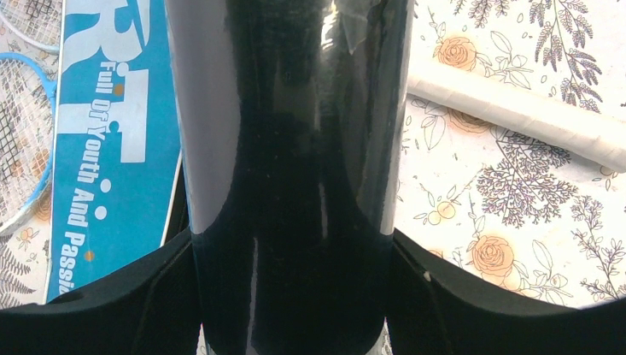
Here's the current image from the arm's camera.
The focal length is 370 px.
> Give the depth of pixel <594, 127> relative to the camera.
~22.5 centimeters
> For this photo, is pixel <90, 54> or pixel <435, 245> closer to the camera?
pixel <435, 245>
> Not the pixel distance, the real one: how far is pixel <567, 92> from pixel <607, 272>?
~12.0 centimeters
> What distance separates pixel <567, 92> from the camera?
~25.3 centimeters
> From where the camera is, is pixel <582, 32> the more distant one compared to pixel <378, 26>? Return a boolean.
true
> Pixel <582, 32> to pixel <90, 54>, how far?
~40.1 centimeters
